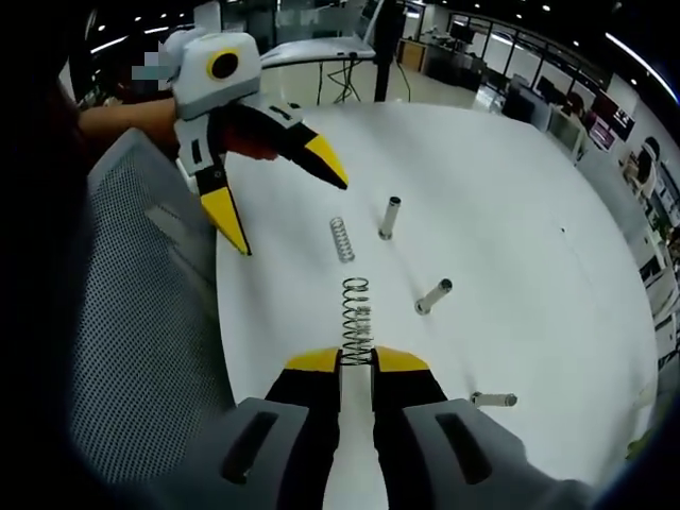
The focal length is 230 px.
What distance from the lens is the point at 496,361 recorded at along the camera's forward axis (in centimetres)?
18.4

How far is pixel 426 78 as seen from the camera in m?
3.505

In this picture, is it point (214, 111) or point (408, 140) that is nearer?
point (214, 111)

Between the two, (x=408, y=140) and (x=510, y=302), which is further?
(x=408, y=140)

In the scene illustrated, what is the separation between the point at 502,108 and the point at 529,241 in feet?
15.916

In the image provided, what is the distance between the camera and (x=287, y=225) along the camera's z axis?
26.6 cm

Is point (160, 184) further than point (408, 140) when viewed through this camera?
No

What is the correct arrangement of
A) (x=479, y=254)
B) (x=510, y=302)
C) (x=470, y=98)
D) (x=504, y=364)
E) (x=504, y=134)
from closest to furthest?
1. (x=504, y=364)
2. (x=510, y=302)
3. (x=479, y=254)
4. (x=504, y=134)
5. (x=470, y=98)

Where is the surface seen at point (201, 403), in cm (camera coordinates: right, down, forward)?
(-14.2, 14.5, 14.4)

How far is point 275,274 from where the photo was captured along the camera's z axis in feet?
0.756

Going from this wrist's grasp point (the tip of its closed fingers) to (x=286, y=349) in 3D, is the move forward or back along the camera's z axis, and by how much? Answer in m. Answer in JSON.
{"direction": "forward", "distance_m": 0.064}

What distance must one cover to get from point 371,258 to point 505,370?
0.203 meters

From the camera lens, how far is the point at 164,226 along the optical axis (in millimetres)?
198

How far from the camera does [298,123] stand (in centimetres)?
16.1

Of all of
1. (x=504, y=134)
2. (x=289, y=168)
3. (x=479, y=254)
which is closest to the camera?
(x=479, y=254)

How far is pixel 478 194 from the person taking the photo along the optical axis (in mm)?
323

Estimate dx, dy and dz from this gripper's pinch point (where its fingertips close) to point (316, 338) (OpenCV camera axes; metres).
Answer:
(-0.035, 0.019, 0.072)

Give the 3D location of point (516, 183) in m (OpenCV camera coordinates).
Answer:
(0.353, -0.145, 0.364)

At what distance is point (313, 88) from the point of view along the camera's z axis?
2297 millimetres

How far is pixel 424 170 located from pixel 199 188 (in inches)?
12.91

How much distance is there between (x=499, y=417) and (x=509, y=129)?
0.826m

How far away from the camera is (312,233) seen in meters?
0.261

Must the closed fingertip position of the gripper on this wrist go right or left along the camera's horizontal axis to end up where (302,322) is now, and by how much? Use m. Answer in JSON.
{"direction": "left", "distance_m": 0.049}

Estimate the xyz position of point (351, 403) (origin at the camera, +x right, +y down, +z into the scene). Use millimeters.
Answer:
(1, 133, 166)

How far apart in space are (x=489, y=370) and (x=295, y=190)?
0.327 m

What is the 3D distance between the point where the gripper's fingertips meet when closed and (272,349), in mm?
103

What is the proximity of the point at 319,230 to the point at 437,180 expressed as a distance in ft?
0.689
